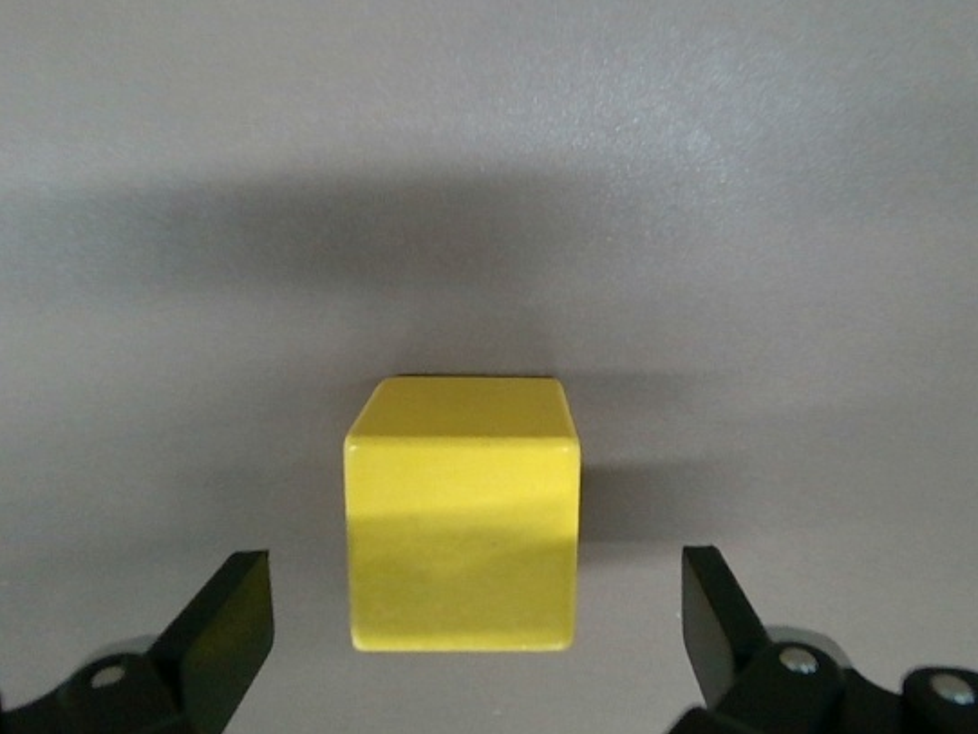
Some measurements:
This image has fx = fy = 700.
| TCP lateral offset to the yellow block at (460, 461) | 0.3 centimetres left |
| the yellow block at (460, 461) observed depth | 14.8 centimetres |
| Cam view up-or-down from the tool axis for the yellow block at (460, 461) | up |
